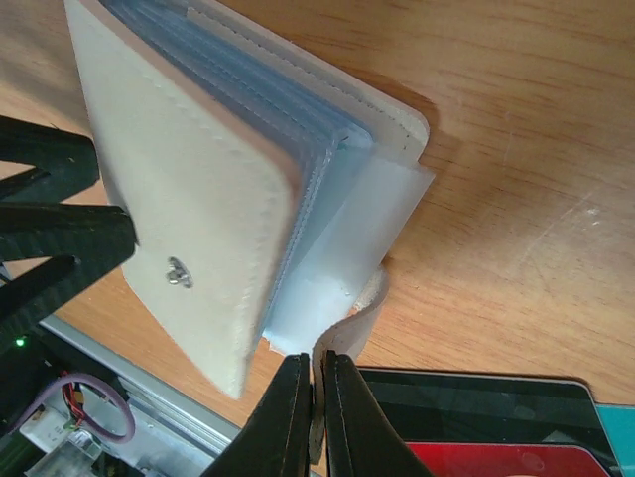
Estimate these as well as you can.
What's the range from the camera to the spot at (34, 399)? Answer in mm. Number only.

355

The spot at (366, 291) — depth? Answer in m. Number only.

0.106

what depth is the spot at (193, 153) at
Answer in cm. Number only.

6.9

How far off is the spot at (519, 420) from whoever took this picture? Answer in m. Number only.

0.118

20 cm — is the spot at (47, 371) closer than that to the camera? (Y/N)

N

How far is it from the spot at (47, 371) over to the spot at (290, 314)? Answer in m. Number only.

0.358

